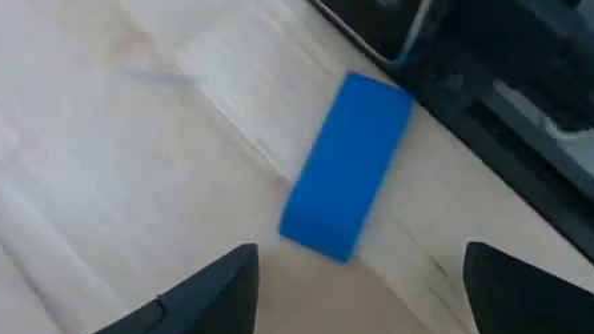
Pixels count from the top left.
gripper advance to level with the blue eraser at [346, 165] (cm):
1.7
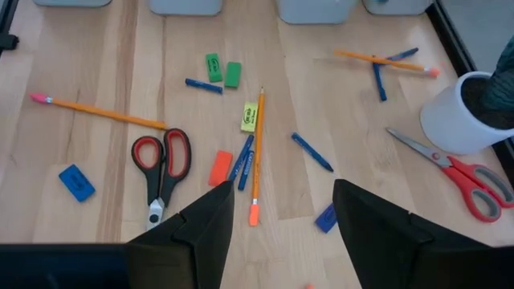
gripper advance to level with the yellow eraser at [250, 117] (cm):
26.5
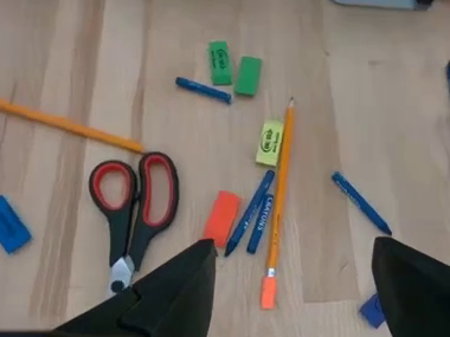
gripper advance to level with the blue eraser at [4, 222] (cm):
17.9
